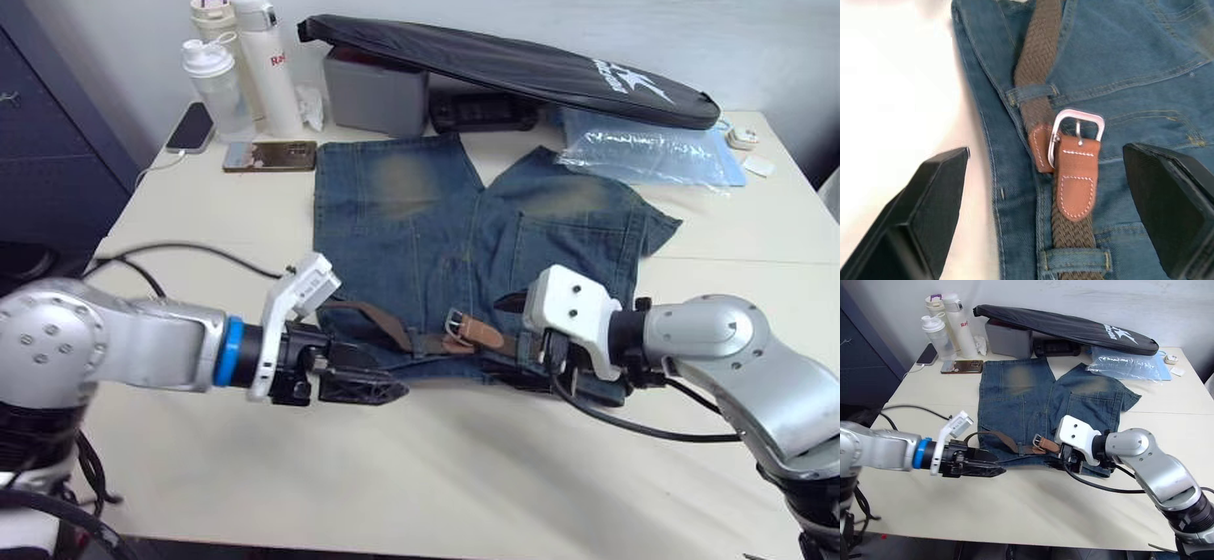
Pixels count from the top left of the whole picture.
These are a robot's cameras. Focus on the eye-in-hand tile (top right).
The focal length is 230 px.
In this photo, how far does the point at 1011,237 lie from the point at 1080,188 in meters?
0.053

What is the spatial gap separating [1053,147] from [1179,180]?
9.5 centimetres

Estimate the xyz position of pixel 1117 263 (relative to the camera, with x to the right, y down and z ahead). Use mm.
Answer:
(58, 81, 147)

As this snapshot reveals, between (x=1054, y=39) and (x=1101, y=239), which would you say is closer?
(x=1101, y=239)

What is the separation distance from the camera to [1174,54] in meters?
0.254

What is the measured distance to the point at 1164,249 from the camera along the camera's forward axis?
0.070 meters

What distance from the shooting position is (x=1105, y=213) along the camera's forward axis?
157mm

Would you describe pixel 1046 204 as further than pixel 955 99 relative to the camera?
No

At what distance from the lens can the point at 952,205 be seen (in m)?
0.082

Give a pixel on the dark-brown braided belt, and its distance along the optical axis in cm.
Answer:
(1035, 61), 18.9 cm

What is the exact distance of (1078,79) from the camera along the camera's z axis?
21.2 centimetres

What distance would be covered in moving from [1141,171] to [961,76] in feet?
0.543

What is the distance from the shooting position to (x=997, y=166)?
16.0 cm

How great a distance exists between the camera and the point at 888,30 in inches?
8.37

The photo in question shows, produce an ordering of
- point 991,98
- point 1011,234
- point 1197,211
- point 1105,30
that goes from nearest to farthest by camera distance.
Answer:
point 1197,211, point 1011,234, point 991,98, point 1105,30

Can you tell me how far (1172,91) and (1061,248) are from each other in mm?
194

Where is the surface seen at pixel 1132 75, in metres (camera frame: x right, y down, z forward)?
(0.106, -0.063, 0.229)

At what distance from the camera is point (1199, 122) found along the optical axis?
0.718 ft
